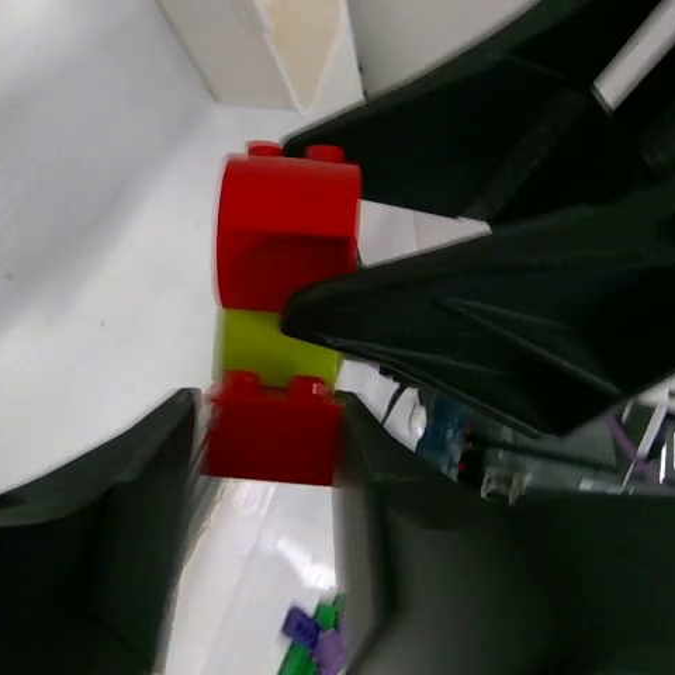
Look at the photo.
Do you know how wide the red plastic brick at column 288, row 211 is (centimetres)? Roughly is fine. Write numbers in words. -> Three centimetres.
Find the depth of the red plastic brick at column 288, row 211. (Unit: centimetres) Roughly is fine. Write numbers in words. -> Twelve centimetres.
